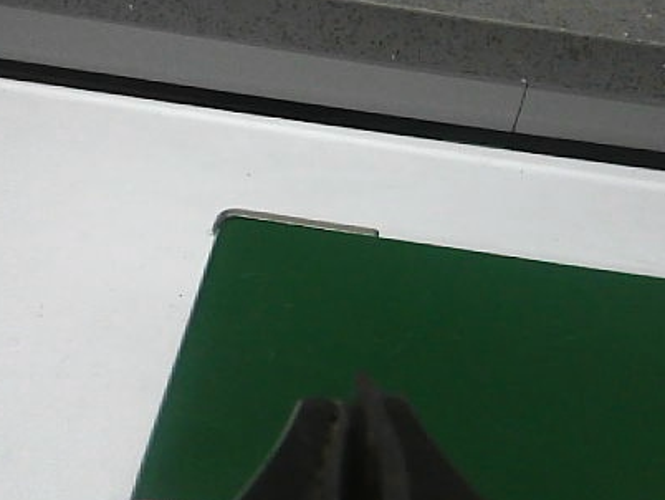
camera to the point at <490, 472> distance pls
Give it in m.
around 0.314 m
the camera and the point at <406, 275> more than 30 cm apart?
yes
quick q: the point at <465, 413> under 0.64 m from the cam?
yes
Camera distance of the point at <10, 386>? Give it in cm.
around 40.0 cm
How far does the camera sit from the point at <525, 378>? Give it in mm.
around 345 mm
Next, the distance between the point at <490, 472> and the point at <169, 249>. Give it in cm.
around 23.9 cm
